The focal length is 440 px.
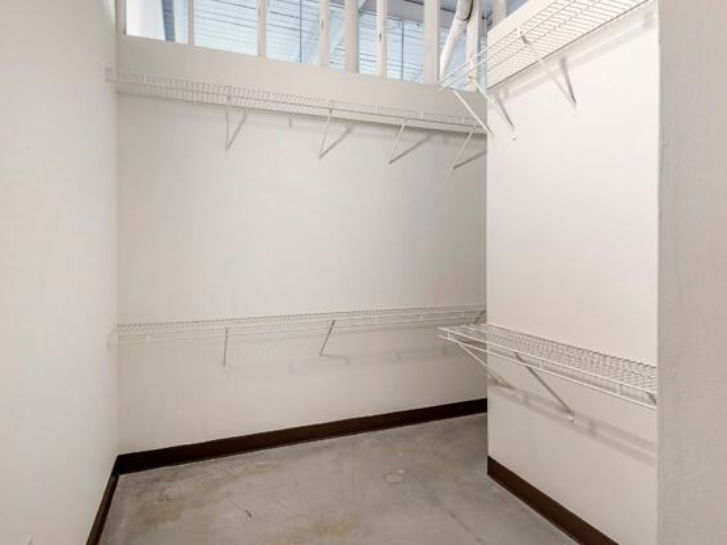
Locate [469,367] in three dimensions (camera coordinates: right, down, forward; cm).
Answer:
(75, 67, 307)

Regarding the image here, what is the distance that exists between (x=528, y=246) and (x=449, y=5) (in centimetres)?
288

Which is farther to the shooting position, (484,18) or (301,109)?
(484,18)

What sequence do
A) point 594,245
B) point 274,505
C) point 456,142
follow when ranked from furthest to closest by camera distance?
1. point 456,142
2. point 274,505
3. point 594,245

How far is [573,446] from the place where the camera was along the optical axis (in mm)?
1737

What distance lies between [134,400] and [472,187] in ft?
8.00

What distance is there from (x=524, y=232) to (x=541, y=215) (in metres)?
0.12

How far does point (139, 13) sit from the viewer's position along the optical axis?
2733 millimetres

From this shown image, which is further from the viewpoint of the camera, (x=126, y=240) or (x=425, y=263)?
(x=425, y=263)

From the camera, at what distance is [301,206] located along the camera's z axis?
8.45 feet

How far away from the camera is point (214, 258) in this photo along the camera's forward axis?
2.39m

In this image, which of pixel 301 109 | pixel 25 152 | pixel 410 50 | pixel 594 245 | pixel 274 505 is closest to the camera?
pixel 25 152

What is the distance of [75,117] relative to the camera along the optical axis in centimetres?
146

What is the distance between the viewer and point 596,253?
64.0 inches

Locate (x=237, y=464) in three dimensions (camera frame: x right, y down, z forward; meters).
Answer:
(-0.67, 1.02, 2.33)

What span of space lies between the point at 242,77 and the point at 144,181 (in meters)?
0.78

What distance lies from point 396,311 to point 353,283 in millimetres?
345

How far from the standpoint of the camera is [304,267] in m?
2.59

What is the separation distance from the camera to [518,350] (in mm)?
1809

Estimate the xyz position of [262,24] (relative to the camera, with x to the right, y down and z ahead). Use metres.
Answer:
(-0.60, -1.47, 2.59)

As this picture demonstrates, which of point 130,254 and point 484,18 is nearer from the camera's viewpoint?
point 130,254

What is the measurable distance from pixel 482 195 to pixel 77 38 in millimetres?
2418

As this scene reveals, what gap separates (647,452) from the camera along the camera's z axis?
1.45 m
